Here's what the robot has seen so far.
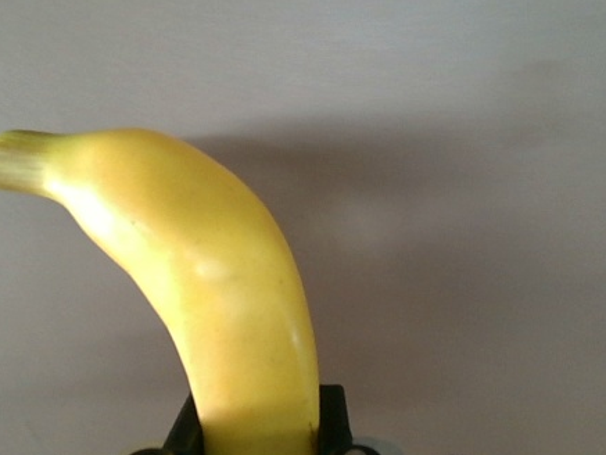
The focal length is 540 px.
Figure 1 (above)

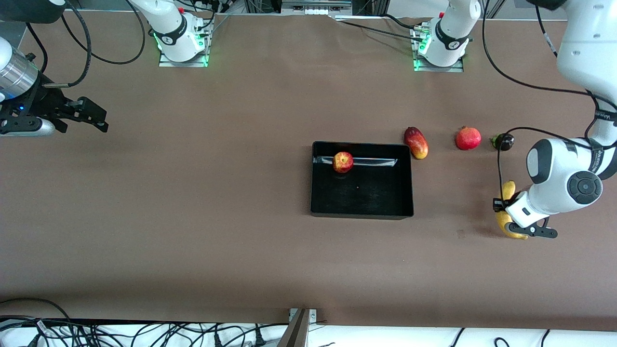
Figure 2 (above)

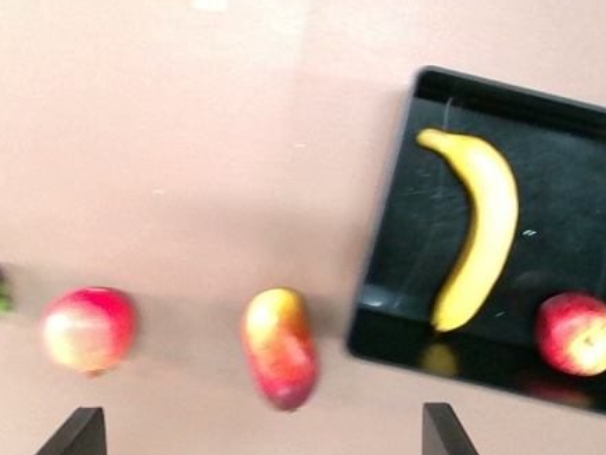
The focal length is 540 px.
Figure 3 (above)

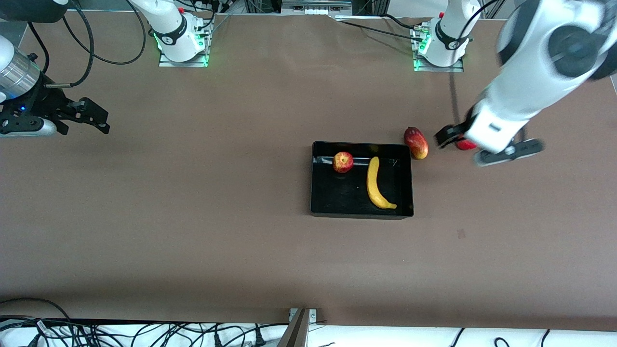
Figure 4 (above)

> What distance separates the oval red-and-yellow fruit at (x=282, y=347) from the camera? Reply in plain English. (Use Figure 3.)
I'd estimate 501 mm.
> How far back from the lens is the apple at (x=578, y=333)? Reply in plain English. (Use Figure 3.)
The apple at (x=578, y=333) sits about 475 mm away.
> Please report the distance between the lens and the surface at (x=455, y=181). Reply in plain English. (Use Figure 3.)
I'd estimate 512 mm.
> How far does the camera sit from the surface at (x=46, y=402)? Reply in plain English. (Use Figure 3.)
The depth is 582 mm.
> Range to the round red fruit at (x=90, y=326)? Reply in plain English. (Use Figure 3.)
Approximately 498 mm.
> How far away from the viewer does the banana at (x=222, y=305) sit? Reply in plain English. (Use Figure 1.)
The banana at (x=222, y=305) sits about 124 mm away.
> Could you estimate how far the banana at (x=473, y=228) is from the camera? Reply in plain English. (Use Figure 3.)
516 mm, roughly.
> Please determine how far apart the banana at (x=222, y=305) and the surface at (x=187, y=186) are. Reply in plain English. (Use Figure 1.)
30 mm
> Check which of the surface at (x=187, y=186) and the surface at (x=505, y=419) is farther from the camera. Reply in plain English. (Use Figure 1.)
The surface at (x=505, y=419).
